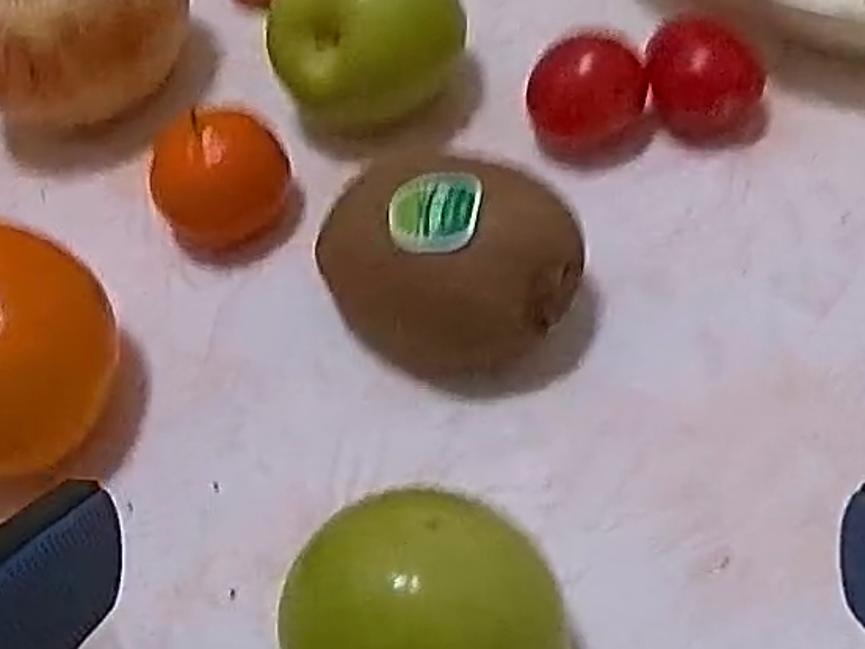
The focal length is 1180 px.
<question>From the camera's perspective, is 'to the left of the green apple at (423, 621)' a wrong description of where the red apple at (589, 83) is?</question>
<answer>Yes</answer>
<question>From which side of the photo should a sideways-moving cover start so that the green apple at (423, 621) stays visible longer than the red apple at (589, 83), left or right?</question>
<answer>Right</answer>
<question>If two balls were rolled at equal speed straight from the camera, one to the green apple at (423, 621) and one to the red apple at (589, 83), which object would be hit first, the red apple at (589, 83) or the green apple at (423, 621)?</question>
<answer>The green apple</answer>
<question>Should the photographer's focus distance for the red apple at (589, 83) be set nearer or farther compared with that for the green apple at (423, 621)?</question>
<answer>Farther</answer>
